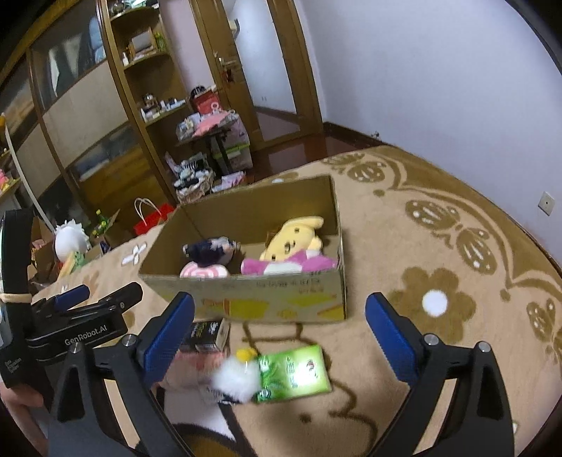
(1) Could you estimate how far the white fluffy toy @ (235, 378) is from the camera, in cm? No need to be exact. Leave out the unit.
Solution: 18
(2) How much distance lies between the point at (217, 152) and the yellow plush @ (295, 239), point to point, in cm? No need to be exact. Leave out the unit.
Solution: 146
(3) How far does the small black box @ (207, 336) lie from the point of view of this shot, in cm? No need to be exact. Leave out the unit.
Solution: 23
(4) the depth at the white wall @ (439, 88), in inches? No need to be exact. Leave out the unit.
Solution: 29
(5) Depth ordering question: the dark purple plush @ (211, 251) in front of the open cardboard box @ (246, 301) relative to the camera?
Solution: no
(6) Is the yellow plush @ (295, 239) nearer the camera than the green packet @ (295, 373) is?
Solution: no
